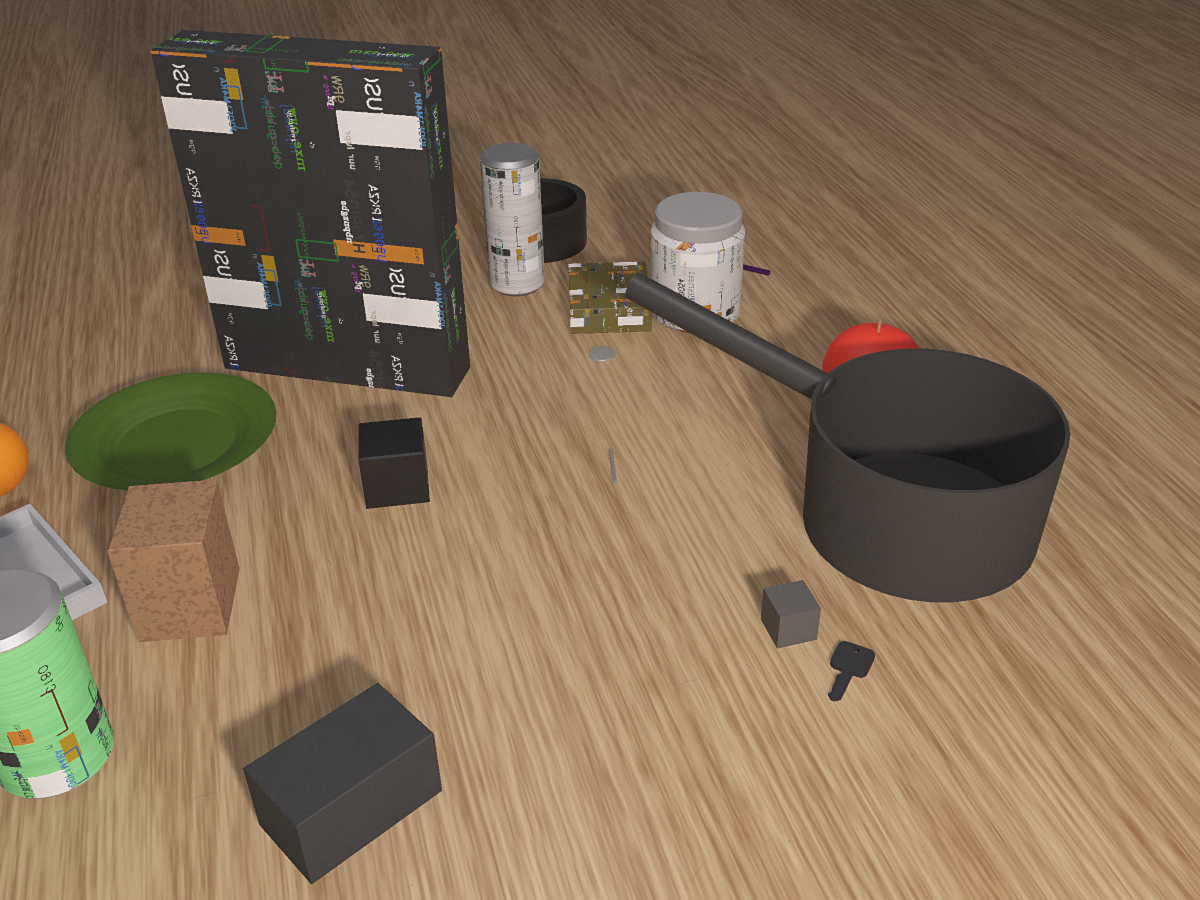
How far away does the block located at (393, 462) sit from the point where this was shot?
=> 880 mm
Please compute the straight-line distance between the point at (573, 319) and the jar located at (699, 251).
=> 130 mm
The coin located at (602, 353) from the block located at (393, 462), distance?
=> 258 mm
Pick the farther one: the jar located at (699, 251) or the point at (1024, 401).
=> the jar located at (699, 251)
